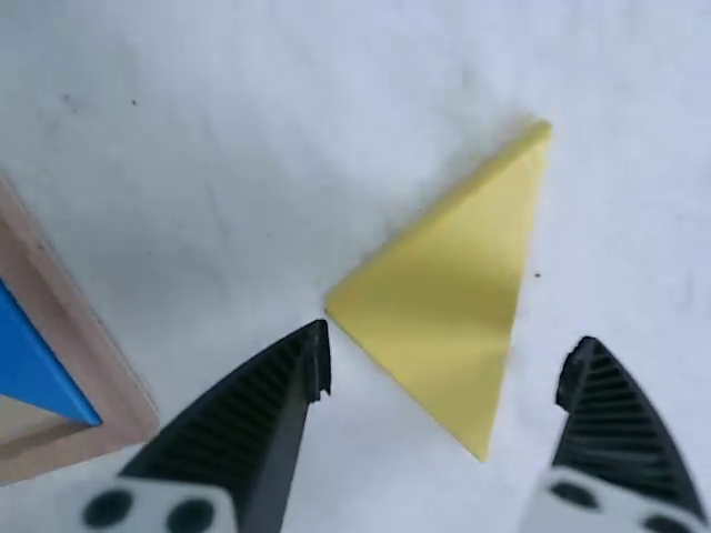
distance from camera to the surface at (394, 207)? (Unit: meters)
0.137 metres
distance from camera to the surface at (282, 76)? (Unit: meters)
0.124 metres
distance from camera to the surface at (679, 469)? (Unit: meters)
0.079 metres
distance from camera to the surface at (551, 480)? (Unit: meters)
0.077 metres
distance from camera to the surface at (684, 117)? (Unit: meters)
0.126 metres
